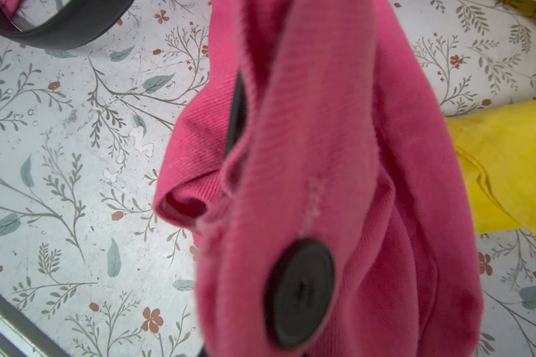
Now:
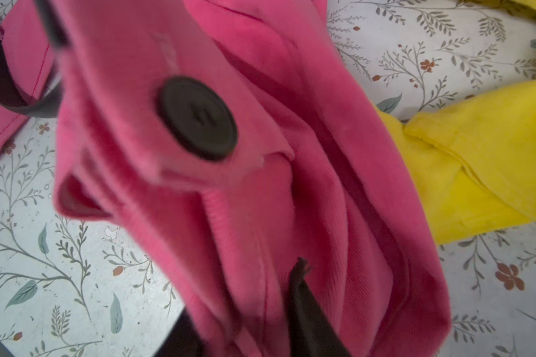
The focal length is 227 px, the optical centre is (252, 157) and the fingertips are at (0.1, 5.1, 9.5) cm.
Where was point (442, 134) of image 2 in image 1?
[468, 142]
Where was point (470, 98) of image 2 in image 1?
[490, 106]
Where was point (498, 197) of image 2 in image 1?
[501, 204]
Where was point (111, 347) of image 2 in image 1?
[107, 290]
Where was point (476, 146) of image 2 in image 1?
[498, 158]
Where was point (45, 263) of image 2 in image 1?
[29, 198]
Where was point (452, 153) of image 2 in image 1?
[476, 162]
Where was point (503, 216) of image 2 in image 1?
[499, 220]
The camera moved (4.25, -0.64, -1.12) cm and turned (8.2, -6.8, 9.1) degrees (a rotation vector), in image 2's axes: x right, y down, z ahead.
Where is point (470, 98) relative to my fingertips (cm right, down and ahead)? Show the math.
In image 1: (490, 106)
Lens distortion: small
Without the rotation = (490, 106) rotated by (-8.2, 6.8, -9.1) degrees = (534, 92)
Shift in x = 534 − 470 = 64 px
Pixels from centre = 534 − 252 = 282 px
Depth = (focal length × move right − pixels from centre × move ahead) ÷ shift = (227 × 4.25 − 282 × (-1.12)) ÷ 64 = (964.75 − (-315.84)) ÷ 64 = 1280.59 ÷ 64 = 20.0 cm
Right of the camera ≈ 19.2 cm
Down from the camera ≈ -4.8 cm
Offset = (right, down, depth) − fingertips = (19.2, -4.8, 20.0) − (0.1, 5.1, 9.5) = (19.1, -9.9, 10.5) cm
If I closed now, would that point be between the fingertips? no
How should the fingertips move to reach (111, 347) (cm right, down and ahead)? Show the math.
In image 1: (107, 290)
Lens distortion: small
Without the rotation = (107, 290) rotated by (-8.2, 6.8, -9.1) degrees = (155, 348)
Shift in x = 155 − 111 = 44 px
Pixels from centre = 155 − 252 = -97 px
Depth = (focal length × move right − pixels from centre × move ahead) ÷ shift = (227 × 4.25 − (-97) × (-1.12)) ÷ 44 = (964.75 − 108.64) ÷ 44 = 856.11 ÷ 44 = 19.5 cm
Right of the camera ≈ -12.2 cm
Down from the camera ≈ 15.3 cm
Offset = (right, down, depth) − fingertips = (-12.2, 15.3, 19.5) − (0.1, 5.1, 9.5) = (-12.3, 10.2, 10.0) cm
If I closed now, would that point be between the fingertips? no
